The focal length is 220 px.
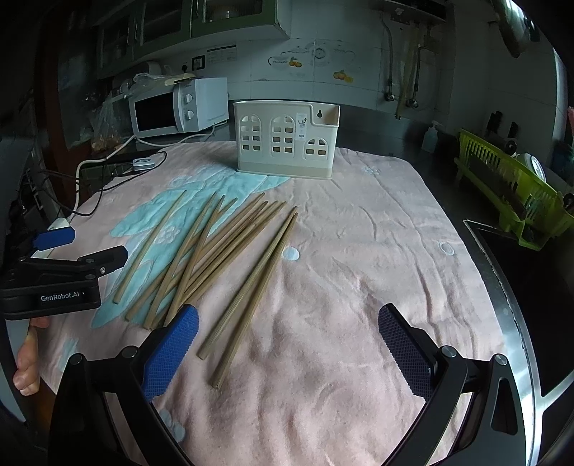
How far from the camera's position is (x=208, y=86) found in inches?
29.40

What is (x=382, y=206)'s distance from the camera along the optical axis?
1.119 ft

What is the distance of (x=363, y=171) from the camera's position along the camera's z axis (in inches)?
18.18

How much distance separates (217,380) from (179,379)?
34 millimetres

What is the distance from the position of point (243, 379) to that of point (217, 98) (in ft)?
3.626

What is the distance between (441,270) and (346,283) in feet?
0.457

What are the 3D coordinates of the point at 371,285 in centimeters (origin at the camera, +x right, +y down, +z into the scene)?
(9.0, 4.4, 22.0)

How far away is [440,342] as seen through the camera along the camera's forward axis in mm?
160

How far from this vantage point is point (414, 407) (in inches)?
4.69

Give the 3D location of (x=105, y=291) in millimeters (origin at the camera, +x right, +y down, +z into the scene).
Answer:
(-217, 57, 194)

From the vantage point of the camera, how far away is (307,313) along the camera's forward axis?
0.637ft

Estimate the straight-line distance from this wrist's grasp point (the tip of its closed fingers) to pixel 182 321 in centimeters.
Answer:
6.2

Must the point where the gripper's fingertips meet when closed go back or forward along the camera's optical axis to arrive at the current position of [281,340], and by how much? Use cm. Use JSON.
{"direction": "forward", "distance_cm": 4.4}

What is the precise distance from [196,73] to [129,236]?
1184 mm

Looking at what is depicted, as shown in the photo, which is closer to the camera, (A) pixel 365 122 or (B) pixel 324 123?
(B) pixel 324 123

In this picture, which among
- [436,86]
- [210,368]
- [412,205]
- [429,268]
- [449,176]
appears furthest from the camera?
[436,86]

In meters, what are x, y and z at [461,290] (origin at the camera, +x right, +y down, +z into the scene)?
(0.218, 0.058, 0.207)

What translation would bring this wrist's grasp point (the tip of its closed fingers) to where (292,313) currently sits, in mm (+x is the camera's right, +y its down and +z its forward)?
(5, 27, 66)

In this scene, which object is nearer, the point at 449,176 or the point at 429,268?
the point at 429,268

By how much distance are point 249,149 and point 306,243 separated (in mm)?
244

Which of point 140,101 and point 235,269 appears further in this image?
point 140,101

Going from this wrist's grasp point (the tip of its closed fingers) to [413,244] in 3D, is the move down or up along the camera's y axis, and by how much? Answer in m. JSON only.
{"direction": "up", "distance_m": 0.036}

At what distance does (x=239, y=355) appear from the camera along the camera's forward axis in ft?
0.532

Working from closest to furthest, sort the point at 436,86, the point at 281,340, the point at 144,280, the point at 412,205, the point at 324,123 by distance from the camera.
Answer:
the point at 281,340, the point at 144,280, the point at 412,205, the point at 324,123, the point at 436,86

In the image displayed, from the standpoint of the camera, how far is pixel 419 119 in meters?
0.868

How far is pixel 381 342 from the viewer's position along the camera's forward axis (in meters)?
0.169

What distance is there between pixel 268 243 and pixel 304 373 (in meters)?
0.158
